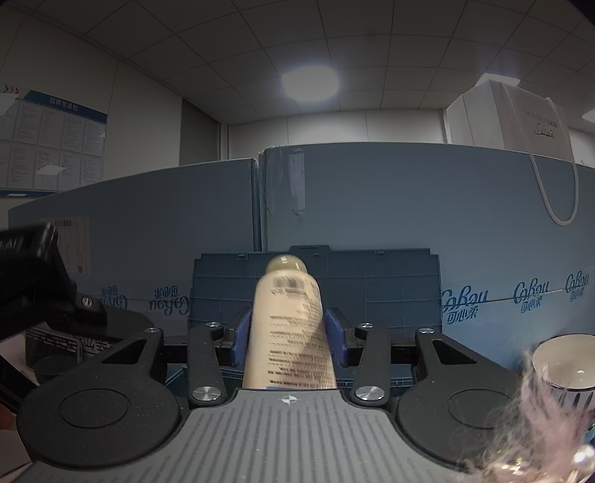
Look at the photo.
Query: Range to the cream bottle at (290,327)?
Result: That's 11.2 cm.
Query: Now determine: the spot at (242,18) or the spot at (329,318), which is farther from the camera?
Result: That would be the spot at (242,18).
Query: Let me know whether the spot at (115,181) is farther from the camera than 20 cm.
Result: Yes.
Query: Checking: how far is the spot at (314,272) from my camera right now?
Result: Its depth is about 20.7 cm.
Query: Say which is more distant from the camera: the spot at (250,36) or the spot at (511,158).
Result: The spot at (250,36) is farther.
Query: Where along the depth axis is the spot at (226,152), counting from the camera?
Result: Approximately 408.4 cm.
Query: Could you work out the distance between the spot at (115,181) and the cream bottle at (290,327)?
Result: Around 27.0 cm.
